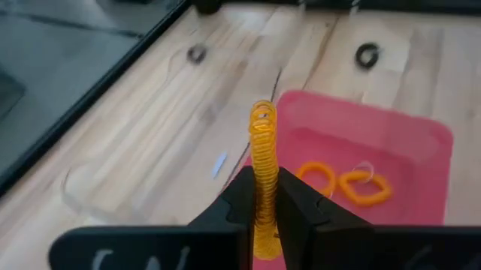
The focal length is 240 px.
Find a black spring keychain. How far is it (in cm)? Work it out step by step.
Position in the image: (370, 49)
Opposite edges: (357, 50), (377, 60)
Apparent size = √((377 - 357)² + (60 - 50)²) = 22 px
Real size ≈ 4.3 cm
Depth = focal length · real size / apparent size = 240 · 4.3 / 22 = 46.9 cm
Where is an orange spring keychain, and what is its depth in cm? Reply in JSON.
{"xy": [267, 250], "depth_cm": 10.4}
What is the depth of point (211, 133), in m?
0.41
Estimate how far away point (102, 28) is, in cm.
270.7
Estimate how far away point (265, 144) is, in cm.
9.6
